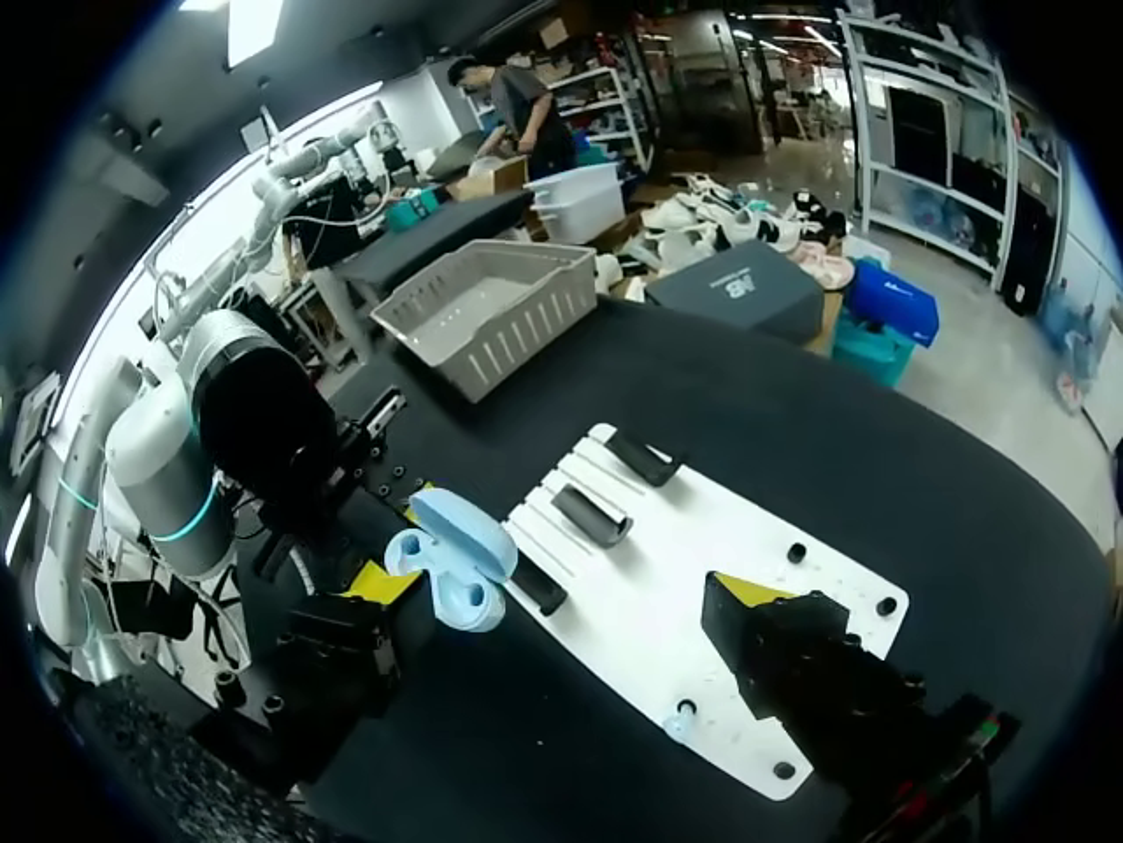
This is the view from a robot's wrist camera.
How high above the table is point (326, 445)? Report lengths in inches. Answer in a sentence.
It's 6.5 in up.
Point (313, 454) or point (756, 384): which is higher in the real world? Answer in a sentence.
It's point (313, 454).
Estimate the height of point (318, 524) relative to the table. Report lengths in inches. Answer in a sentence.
It's 5.7 in up.
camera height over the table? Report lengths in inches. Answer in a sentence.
It's 9.9 in up.
